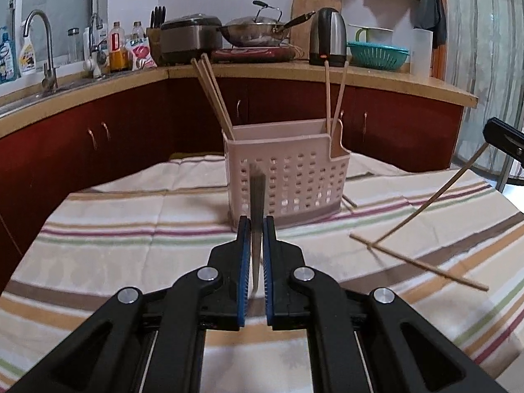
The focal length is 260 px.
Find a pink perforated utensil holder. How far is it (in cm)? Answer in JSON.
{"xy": [304, 167], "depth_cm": 34.0}
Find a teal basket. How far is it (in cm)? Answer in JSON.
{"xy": [366, 55], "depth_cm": 91.5}
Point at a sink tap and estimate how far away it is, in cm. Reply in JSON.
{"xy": [48, 83], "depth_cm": 78.2}
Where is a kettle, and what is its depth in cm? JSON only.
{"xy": [327, 29], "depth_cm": 79.2}
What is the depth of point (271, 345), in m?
0.208
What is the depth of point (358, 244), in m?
0.336
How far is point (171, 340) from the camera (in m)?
0.045
